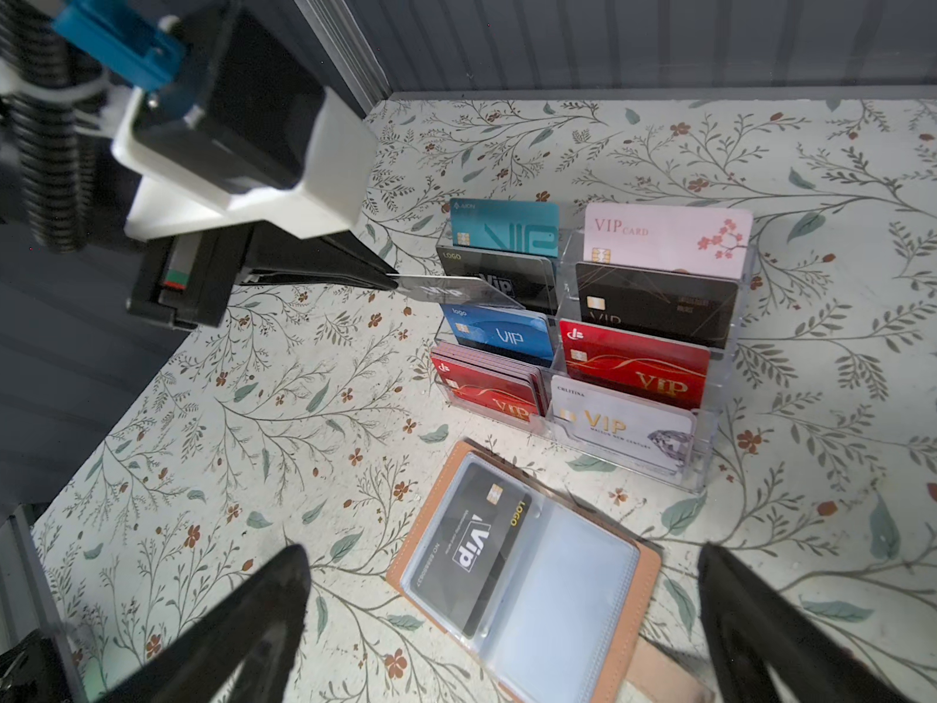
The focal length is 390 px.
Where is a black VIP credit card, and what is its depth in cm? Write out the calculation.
Location: (461, 565)
Edge pixels: (435, 532), (504, 563)
Size in the image = sqrt((504 - 435)**2 + (563 - 532)**2) = 76 px
True size ~ 5.3 cm
Distance from the camera = focal length * true size / size in the image = 390 * 5.3 / 76 = 27.2 cm
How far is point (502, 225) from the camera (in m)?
0.268
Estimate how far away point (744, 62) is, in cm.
39.6
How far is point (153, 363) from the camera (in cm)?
55.5
